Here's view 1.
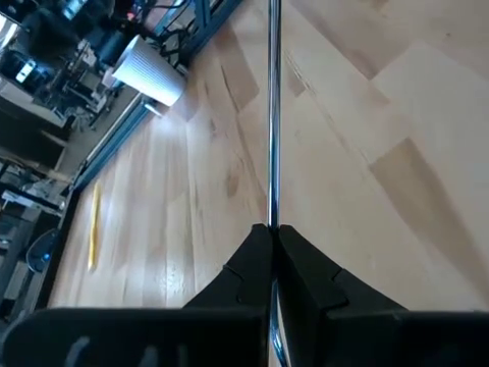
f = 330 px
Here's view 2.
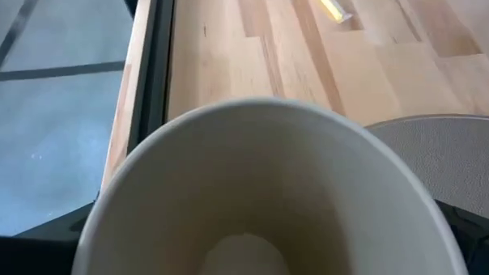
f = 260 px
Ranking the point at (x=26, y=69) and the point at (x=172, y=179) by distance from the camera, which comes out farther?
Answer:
the point at (x=26, y=69)
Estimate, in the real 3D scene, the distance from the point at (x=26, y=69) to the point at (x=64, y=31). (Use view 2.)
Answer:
32.1 cm
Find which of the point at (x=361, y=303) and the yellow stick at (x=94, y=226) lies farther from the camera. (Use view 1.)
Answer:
the yellow stick at (x=94, y=226)
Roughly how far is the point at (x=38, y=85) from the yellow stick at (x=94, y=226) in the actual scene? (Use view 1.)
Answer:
28.6 cm
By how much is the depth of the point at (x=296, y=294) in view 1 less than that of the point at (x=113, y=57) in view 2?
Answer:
129.4 cm
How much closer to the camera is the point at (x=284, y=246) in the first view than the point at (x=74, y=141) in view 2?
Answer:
103.9 cm
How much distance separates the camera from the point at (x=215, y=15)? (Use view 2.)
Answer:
26.5 cm
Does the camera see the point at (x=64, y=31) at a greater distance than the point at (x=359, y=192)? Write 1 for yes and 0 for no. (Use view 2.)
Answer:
1
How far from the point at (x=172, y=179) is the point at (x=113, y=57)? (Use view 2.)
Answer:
151.2 cm
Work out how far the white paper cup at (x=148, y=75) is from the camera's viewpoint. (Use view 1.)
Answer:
57.9 cm
